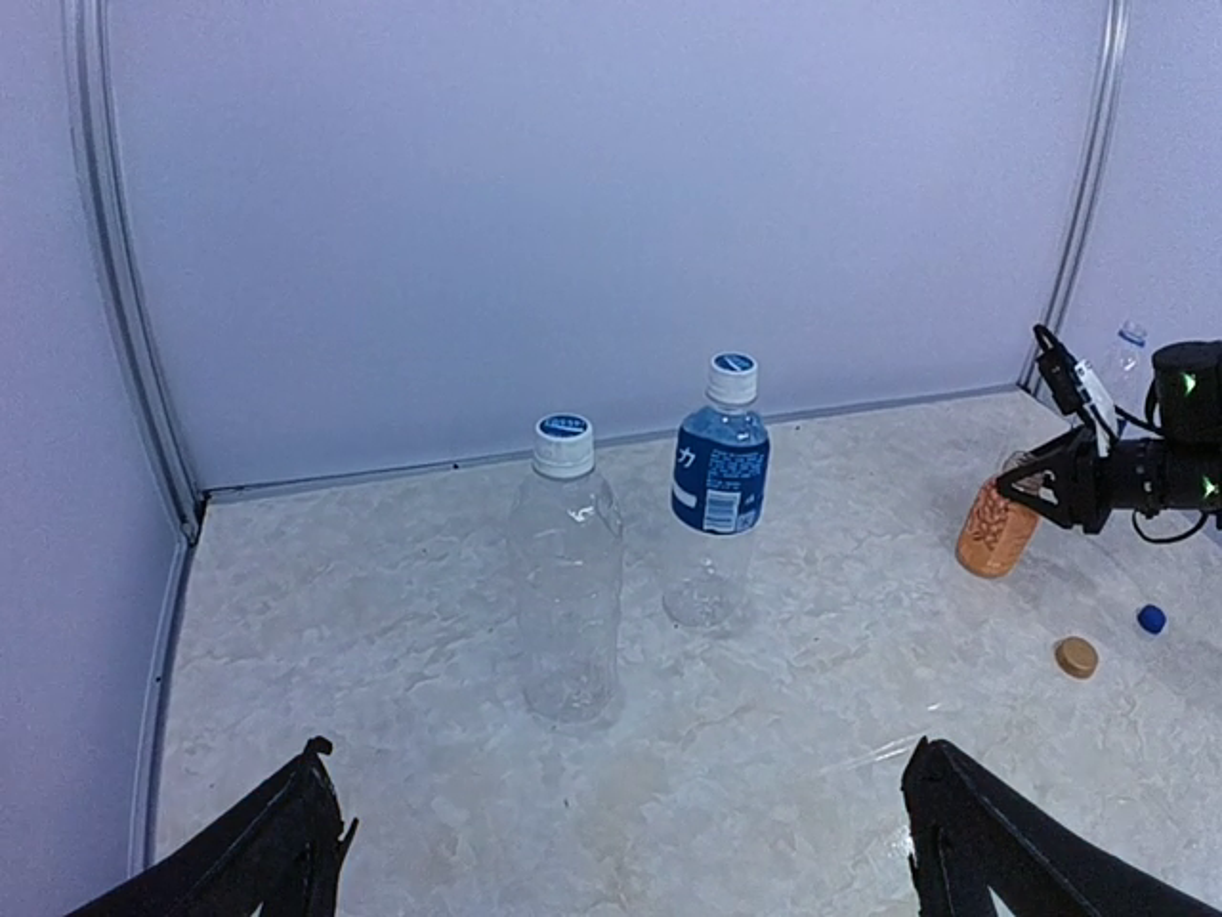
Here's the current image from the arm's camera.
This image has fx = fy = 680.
Q1. If the round blue-and-white plastic cap at (562,434) stays put and the blue cap at (1152,619) is nudged so they touch, which way is the blue cap at (1152,619) nudged, right or left, as the camera sees it?
A1. left

Q2. On a mirror-reversed display of this view, which side of the blue cap at (1152,619) would the blue label at (718,478) show up on, right or left?
A2. right

Q3. A snug case is made for the blue label at (718,478) and another for the round blue-and-white plastic cap at (562,434). Which case should the gripper reach for to store the blue label at (718,478), the bigger box or the smaller box?
A3. the bigger box

